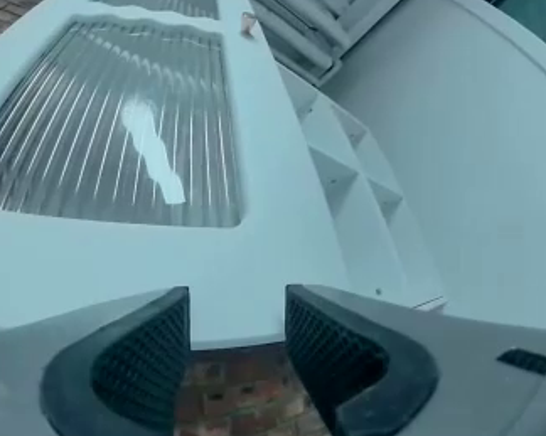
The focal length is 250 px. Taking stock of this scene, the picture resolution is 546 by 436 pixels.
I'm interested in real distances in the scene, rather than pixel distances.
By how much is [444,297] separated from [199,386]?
0.635 metres

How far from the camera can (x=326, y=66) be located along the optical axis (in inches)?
50.77

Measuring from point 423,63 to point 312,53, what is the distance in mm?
591

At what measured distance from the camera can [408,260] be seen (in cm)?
75.6

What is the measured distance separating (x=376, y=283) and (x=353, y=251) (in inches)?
3.51

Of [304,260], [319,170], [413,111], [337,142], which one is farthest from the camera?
[413,111]

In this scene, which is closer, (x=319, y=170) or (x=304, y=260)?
(x=304, y=260)

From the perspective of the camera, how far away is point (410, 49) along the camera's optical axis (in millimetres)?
1129

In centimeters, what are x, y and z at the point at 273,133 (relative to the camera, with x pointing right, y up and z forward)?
(0.1, 5.3, 15.4)

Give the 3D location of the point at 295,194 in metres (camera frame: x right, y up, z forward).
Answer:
(0.013, 0.013, 0.145)

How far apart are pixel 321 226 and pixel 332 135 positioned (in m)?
0.610

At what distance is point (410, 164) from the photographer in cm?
111.4

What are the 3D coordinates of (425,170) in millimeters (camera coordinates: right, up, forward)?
(681, 184, 1059)

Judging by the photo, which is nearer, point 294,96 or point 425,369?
point 425,369

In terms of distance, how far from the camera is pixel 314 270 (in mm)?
134

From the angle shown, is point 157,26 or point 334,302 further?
point 157,26

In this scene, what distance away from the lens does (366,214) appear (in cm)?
58.5

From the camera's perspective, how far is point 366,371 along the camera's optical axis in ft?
0.222

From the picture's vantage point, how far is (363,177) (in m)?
0.611

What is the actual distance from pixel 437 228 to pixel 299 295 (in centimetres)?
112.8

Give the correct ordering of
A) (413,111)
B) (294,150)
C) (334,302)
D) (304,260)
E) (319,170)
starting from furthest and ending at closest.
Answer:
(413,111) → (319,170) → (294,150) → (304,260) → (334,302)

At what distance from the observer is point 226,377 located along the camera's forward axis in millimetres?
482
